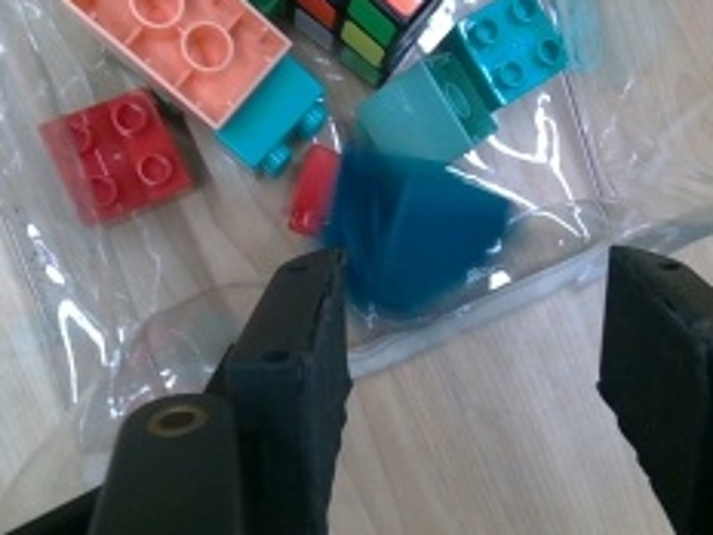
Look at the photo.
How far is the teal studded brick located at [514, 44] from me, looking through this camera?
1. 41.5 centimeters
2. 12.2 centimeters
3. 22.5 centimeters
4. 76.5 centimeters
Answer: 3
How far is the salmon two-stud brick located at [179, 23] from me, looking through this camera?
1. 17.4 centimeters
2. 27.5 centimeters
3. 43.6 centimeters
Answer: 1
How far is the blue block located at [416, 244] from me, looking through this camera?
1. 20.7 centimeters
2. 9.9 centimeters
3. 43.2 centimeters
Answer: 1
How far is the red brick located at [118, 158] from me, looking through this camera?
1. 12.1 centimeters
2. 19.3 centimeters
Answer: 2
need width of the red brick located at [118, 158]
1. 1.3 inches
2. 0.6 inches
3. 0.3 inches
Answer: 1
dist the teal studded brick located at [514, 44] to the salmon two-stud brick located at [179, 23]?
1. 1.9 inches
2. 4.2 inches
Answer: 2
